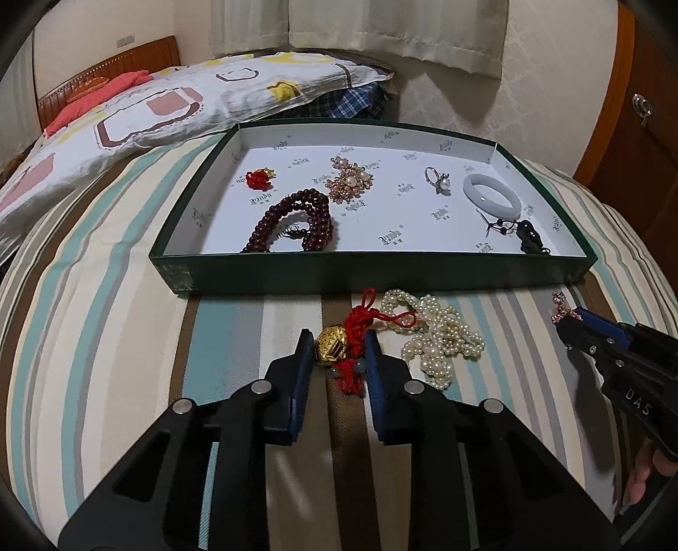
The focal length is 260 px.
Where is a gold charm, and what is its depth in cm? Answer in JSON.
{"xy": [332, 344], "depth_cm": 12.0}
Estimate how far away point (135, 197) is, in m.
0.21
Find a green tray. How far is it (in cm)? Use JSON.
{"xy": [382, 276], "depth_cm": 13.5}
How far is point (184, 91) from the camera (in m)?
0.44
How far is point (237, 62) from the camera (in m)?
0.69
